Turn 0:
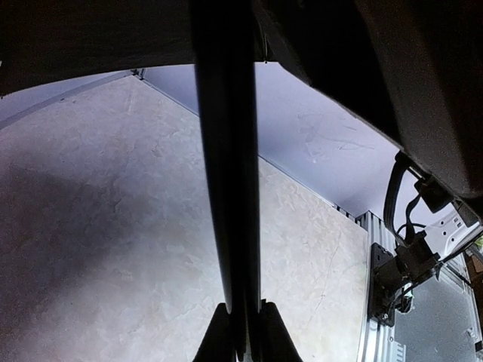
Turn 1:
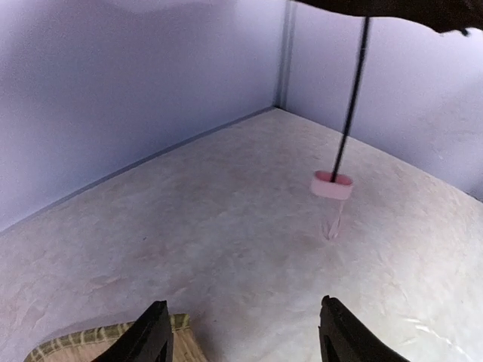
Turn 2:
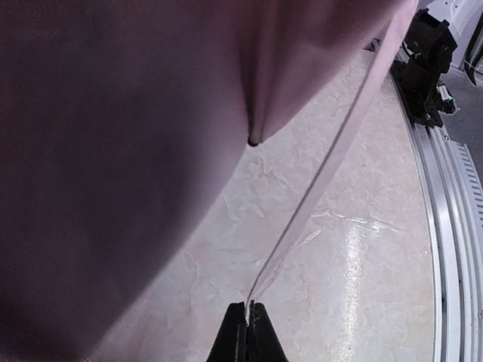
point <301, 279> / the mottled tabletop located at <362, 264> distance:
0.066 m
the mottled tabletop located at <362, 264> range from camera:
0.242 m
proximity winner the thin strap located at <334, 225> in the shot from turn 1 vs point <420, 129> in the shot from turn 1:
The thin strap located at <334, 225> in the shot from turn 1
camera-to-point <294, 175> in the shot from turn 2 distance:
0.303 m
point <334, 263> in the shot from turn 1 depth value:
0.347 m
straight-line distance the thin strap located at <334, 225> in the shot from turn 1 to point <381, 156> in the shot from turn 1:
0.314 m
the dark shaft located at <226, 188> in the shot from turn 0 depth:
0.048 m
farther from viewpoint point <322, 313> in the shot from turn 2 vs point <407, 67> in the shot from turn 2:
Point <407, 67> in the shot from turn 2
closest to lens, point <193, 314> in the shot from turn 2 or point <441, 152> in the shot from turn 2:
Point <193, 314> in the shot from turn 2
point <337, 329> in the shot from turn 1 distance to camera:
0.076 m
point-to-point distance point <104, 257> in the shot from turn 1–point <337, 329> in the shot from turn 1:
0.344 m
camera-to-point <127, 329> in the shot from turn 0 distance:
0.246 m
